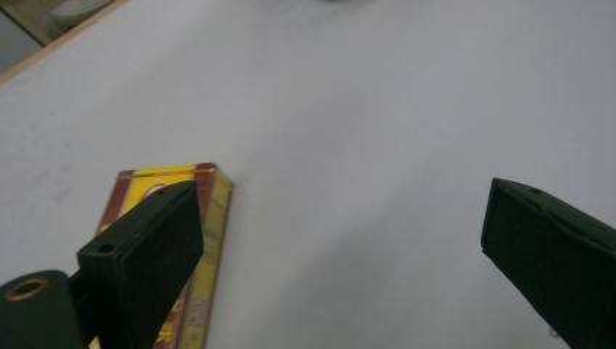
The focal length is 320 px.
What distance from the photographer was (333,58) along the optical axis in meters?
0.208

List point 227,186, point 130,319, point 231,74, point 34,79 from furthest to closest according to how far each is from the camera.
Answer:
1. point 34,79
2. point 231,74
3. point 227,186
4. point 130,319

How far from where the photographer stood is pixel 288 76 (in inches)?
8.29

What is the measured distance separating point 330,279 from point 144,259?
9.4cm

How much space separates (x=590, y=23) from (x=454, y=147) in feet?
0.363

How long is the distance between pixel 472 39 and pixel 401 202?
0.380ft

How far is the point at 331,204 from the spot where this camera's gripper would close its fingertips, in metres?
0.048

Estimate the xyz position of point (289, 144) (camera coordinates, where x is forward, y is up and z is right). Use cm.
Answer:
(18.4, 1.7, -1.0)

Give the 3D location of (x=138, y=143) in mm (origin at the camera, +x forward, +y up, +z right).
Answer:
(214, 21, -115)

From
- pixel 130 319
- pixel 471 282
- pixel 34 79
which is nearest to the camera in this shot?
pixel 130 319

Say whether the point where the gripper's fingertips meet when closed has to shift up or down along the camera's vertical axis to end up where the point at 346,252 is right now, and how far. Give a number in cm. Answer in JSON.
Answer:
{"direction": "down", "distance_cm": 3.0}

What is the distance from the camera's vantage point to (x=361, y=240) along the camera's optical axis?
147mm

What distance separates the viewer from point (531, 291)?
76 mm

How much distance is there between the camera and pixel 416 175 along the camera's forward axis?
0.156 metres

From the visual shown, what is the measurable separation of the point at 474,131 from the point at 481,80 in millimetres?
35

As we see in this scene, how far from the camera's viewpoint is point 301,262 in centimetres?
14.9

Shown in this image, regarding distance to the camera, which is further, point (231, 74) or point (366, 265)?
point (231, 74)

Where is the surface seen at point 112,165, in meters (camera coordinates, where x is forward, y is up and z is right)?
(0.210, 0.006, -0.130)

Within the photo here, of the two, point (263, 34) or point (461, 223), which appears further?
point (263, 34)

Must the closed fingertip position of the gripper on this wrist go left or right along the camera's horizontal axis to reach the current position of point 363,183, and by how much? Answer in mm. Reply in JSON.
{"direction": "right", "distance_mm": 18}

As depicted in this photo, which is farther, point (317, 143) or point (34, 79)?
point (34, 79)

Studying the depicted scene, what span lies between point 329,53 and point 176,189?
6.34 inches

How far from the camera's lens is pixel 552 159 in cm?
14.4

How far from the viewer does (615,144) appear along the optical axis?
141 mm

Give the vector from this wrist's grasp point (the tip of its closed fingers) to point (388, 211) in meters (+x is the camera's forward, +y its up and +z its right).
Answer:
(0.038, -0.011, 0.029)

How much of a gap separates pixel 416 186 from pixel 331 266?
5.6 cm

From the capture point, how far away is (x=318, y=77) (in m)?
0.204
